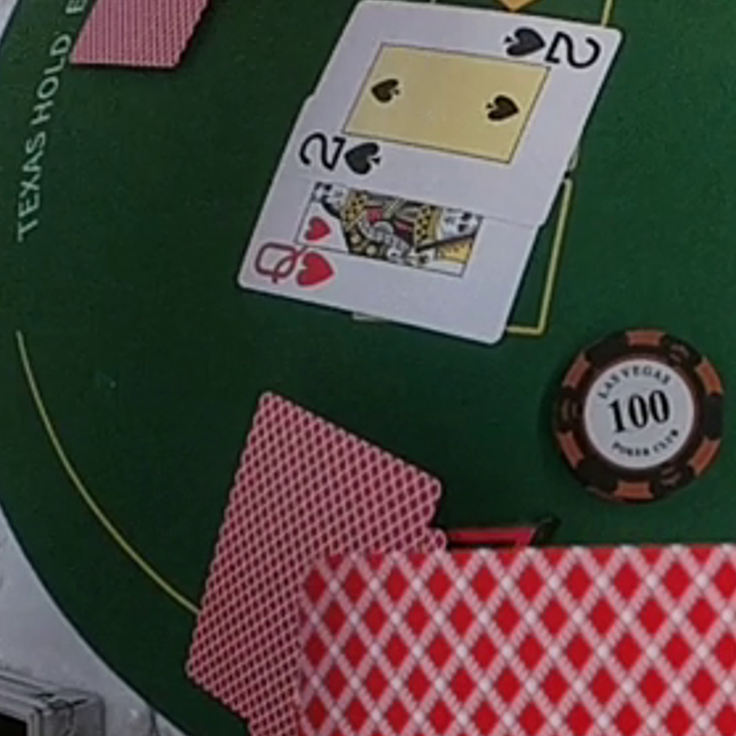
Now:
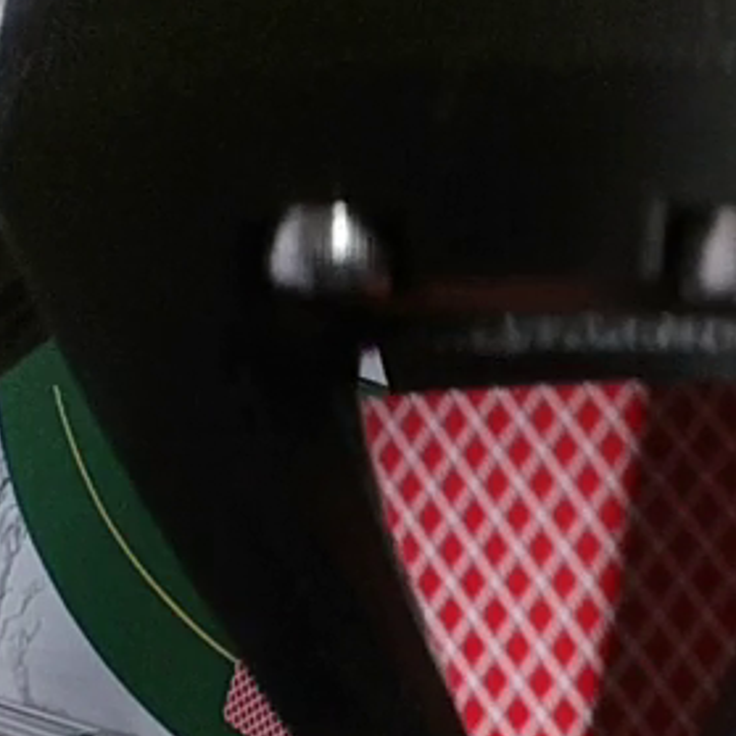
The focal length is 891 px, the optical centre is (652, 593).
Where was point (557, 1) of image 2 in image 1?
moved
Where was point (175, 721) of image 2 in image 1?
[136, 677]
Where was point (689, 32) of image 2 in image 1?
moved
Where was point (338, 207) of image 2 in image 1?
out of view
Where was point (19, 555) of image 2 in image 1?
out of view
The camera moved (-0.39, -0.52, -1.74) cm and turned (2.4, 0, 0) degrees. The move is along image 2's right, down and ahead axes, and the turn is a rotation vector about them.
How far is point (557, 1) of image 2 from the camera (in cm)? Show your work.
In image 1: it moved, so can't triangulate
Estimated depth ≈ 3.3 cm
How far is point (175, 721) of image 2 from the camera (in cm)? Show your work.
In image 1: (136, 677)
Lens distortion: too large to triangulate
Estimated depth ≈ 25.9 cm
